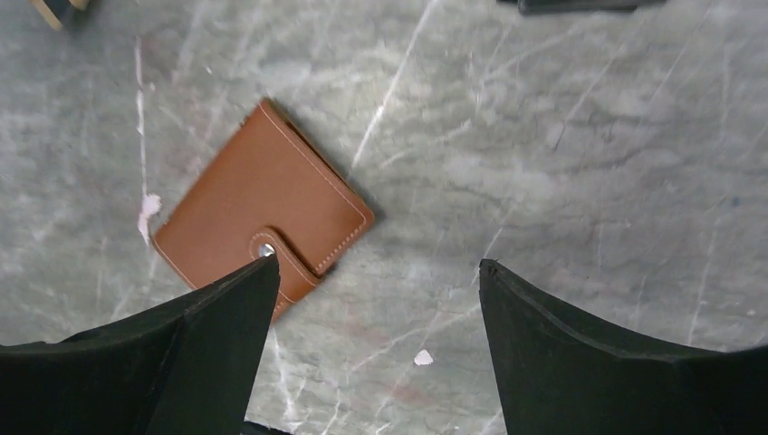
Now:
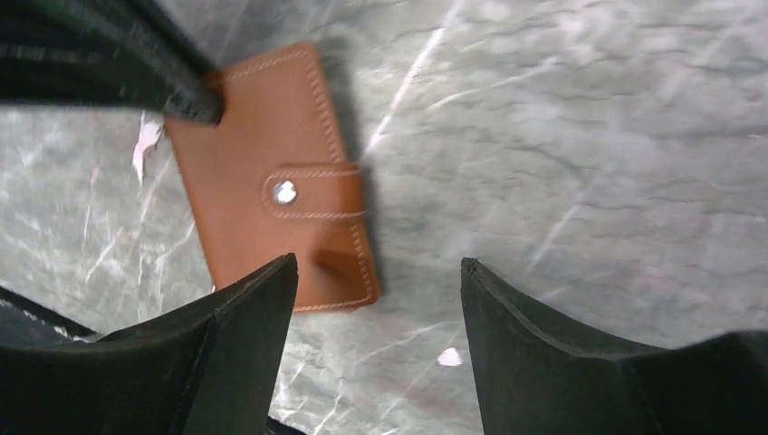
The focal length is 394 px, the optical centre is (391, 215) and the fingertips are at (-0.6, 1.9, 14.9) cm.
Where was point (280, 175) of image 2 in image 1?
[263, 235]
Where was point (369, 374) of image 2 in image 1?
[361, 381]
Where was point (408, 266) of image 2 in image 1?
[380, 289]
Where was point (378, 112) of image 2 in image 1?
[342, 171]
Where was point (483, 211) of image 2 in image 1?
[432, 240]
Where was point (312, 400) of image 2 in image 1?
[315, 410]
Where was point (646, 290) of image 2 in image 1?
[560, 285]
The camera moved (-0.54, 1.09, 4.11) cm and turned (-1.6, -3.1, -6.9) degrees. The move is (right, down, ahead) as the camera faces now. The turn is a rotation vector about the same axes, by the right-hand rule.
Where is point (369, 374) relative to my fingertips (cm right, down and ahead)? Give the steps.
Match in image 1: (361, 381)
Lens distortion: small
Without the rotation = (361, 381) rotated by (1.6, 3.1, 6.9) degrees = (364, 364)
Disparity in y = 364 - 374 = -10 px
Pixels from centre = 364 - 215 = 149 px
Depth = (focal length · move down - pixels from centre · move ahead) / disparity = (394 · 1.09 - 149 · 4.11) / (-10) = (429.46 - 612.39) / (-10) = -182.93 / (-10) = 18.3 cm
Right of the camera = (x - centre x) · depth / focal length = (369 - 391) · 18.3 / 394 = -1.0 cm
Down from the camera = (y - centre y) · depth / focal length = (374 - 215) · 18.3 / 394 = 7.4 cm
Offset = (right, down, depth) - fingertips = (-1.0, 7.4, 18.3) - (-0.6, 1.9, 14.9) = (-0.4, 5.5, 3.4) cm
If I closed now, would that point be between the fingertips? no
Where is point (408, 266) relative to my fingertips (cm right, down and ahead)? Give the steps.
Match in image 1: (380, 289)
Lens distortion: small, but there's too little parallax to triangulate reliably
Depth by eye ≈ 16.3 cm
Right of the camera = (x - centre x) · depth / focal length = (408 - 391) · 16.3 / 394 = 0.7 cm
Down from the camera = (y - centre y) · depth / focal length = (266 - 215) · 16.3 / 394 = 2.1 cm
Offset = (right, down, depth) - fingertips = (0.7, 2.1, 16.3) - (-0.6, 1.9, 14.9) = (1.3, 0.2, 1.4) cm
If I closed now, would that point be between the fingertips? maybe
